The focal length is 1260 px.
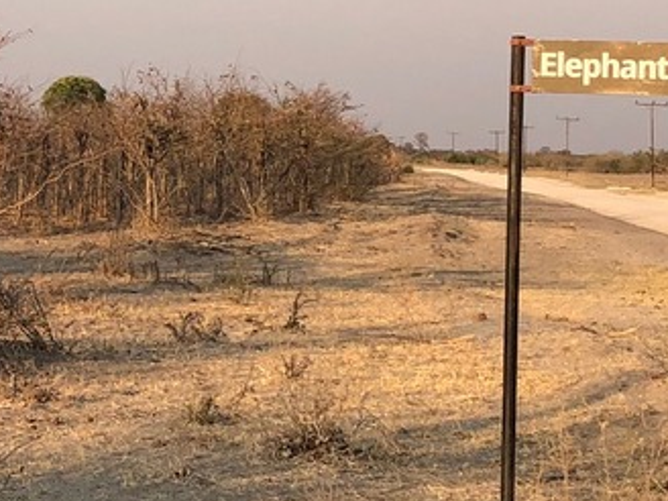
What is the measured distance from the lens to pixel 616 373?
30.0 feet

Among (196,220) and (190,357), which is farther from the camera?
(196,220)

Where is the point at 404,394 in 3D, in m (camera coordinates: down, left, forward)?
(0.95, -0.46, 8.37)

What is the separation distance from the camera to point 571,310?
532 inches

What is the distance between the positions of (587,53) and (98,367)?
17.1 feet

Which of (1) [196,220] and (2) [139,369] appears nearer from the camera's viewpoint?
(2) [139,369]

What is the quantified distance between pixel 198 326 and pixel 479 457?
4.57 meters

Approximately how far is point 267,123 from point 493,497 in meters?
23.3

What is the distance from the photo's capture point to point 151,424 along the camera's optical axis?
7.27m

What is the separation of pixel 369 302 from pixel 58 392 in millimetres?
5978

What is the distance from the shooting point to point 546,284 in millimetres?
16666

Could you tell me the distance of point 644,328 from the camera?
12057 mm

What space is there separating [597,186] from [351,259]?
50.2 metres

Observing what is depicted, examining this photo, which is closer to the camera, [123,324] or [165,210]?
[123,324]

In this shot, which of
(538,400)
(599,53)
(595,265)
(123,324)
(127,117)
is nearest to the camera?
(599,53)

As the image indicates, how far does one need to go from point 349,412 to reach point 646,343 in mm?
4091

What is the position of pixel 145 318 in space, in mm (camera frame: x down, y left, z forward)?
(650, 1794, 11871)

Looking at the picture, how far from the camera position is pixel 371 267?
60.4ft

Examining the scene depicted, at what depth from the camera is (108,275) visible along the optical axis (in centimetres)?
1552

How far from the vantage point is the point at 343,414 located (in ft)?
24.9

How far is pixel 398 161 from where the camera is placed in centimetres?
6368

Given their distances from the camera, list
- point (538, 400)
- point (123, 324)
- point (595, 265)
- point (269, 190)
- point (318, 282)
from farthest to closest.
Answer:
1. point (269, 190)
2. point (595, 265)
3. point (318, 282)
4. point (123, 324)
5. point (538, 400)

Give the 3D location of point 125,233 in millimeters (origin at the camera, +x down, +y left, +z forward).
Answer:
(-299, 3604, 21492)
